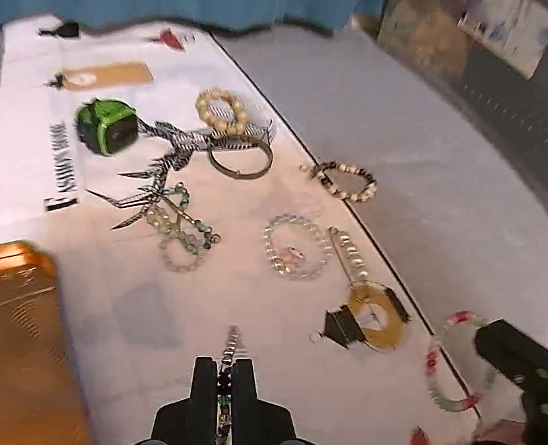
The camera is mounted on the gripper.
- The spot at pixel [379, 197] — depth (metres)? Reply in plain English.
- It's about 0.410 m away.
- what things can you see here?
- bracelets, a green and black object, an orange tray, printed cloth
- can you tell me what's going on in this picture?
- a gripper is reaching over a white printed cloth with several beaded bracelets and other small items spread out on it.
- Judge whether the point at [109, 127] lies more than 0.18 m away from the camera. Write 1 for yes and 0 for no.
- 1
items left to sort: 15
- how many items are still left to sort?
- 15 items
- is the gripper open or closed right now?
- looks closed or nearly closed
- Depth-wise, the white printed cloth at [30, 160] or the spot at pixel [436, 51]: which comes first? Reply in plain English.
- The white printed cloth at [30, 160] is closer to the camera.
